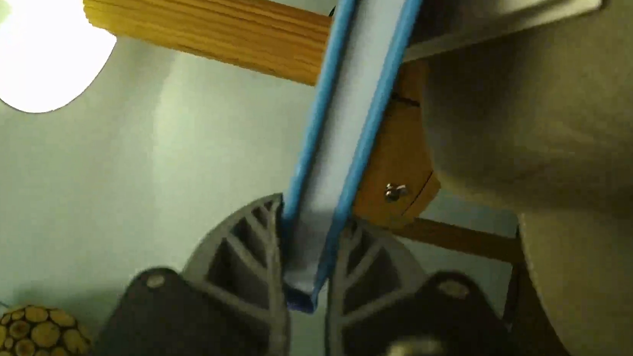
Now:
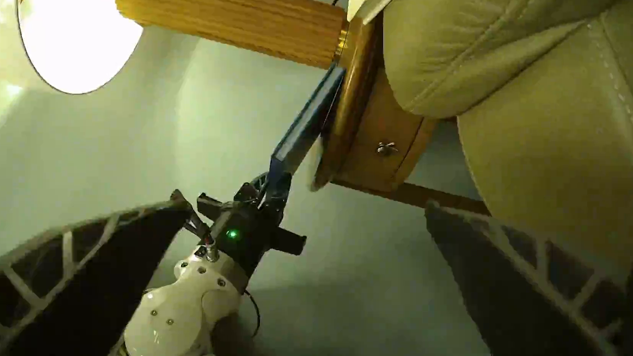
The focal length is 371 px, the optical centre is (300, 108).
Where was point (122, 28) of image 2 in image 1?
[93, 38]
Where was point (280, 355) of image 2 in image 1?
out of view
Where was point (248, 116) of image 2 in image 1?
[232, 131]
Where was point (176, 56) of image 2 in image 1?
[152, 69]
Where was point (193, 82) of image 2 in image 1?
[173, 93]
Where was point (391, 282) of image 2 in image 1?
hidden
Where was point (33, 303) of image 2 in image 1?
on the gripper
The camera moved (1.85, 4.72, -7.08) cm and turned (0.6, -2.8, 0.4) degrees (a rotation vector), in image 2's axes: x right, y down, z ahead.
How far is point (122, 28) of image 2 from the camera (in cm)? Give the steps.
Same point in image 1: (93, 38)
Lens distortion: too large to triangulate
Depth ~ 89.2 cm
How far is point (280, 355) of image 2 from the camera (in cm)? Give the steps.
Same point in image 1: out of view, so can't triangulate
Depth ~ 84.3 cm
